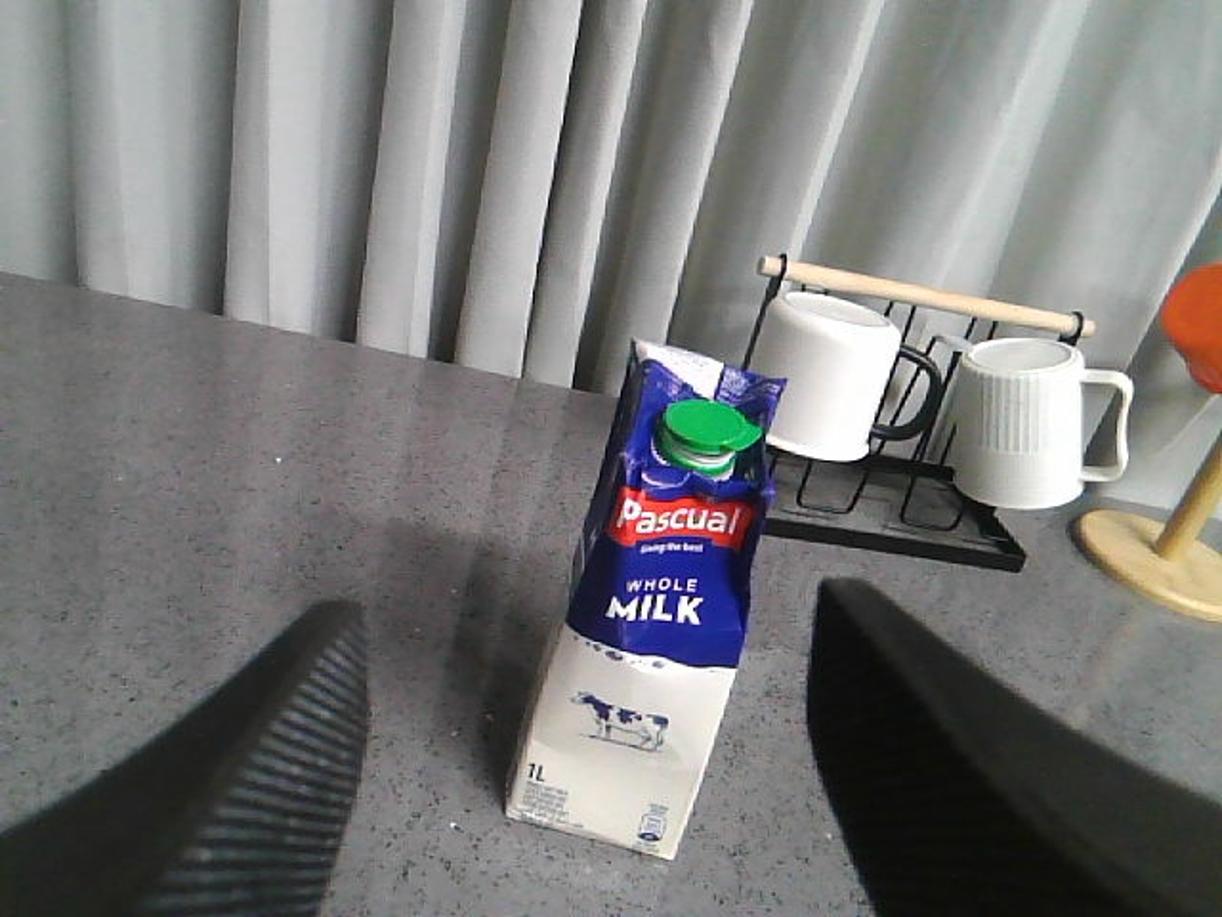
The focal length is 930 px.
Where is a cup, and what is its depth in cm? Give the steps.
Position in the image: (829, 344)
Edges: (748, 357), (936, 408)
Size in pixels = sqrt((936 - 748)^2 + (408 - 357)^2) = 195 px
True size ≈ 12.8 cm
Depth = focal length * true size / size in pixels = 930 * 12.8 / 195 = 61.0 cm
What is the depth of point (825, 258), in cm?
79.7
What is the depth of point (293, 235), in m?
0.742
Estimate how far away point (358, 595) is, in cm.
50.3
